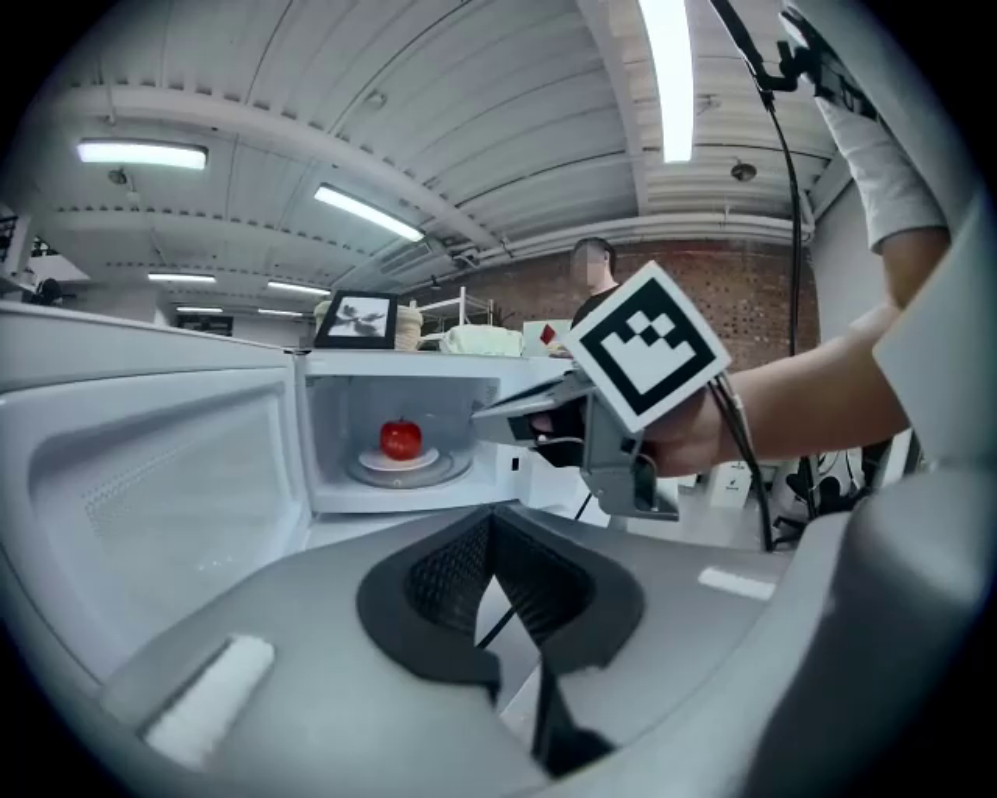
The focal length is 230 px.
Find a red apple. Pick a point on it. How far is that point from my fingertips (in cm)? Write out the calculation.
Where the fingertips would meet: at (513, 505), depth: about 11.0 cm
Red apple: at (399, 437), depth: about 41.3 cm
Ahead = object depth - fingertip depth = 41.3 - 11.0 = 30.3 cm
Right of the fingertips: about -18.9 cm
Down from the fingertips: about 2.0 cm
Straight-line distance = sqrt(ahead^2 + right^2 + down^2) = sqrt(30.3^2 + (-18.9)^2 + 2.0^2) = 35.8 cm
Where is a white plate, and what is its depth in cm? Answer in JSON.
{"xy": [371, 459], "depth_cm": 40.0}
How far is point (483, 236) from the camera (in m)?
2.644
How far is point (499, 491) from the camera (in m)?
0.386
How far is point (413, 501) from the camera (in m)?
0.341
